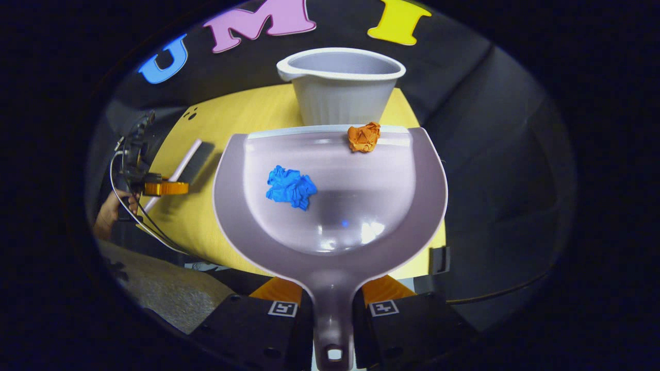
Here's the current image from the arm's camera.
Prompt: Estimate, in the real 3D scene, the distance from the pale lilac glossy plastic dustpan located at <330, 205> to the white ribbed plastic garbage bin located at <341, 85>. I need it in mm. Return JSON.
Response: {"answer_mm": 195}

Prompt: Estimate, in the real 3D scene, the distance from the crumpled orange paper ball located at <364, 136> to the crumpled blue paper wad located at <291, 187>. I need it in mm. Return JSON.
Response: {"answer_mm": 93}

Prompt: Estimate, in the real 3D scene, the distance from the yellow wood-grain desktop located at <206, 216> to the point at <418, 208>. I need it in mm. Return JSON.
Response: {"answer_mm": 490}

Prompt: Estimate, in the real 3D scene, the distance from the point at <456, 253> to the point at <458, 235>. I need it in mm. Return JSON.
Response: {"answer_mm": 91}

